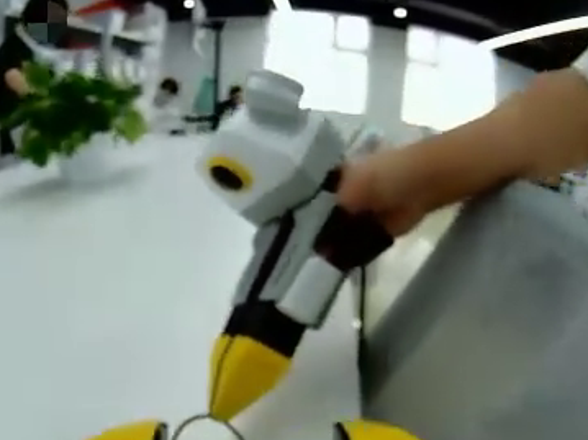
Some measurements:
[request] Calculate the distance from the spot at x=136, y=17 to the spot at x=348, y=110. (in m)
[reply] About 3.17m, straight-line.
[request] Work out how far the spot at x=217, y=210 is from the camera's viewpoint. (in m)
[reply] That's 0.62m.
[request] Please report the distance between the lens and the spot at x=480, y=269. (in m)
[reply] 0.23m.
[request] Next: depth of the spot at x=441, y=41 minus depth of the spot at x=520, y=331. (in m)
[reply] Something like 4.38m.
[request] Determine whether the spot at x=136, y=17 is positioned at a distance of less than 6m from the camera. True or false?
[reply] true
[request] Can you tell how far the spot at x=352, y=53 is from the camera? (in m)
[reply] I'd estimate 4.78m.
